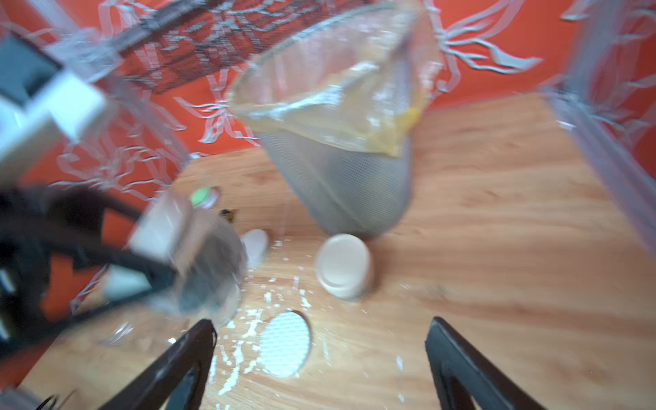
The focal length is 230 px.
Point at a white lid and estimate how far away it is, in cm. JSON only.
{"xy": [342, 265], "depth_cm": 32.7}
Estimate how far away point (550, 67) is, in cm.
49.7
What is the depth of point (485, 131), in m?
0.487
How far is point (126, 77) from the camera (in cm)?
75.2
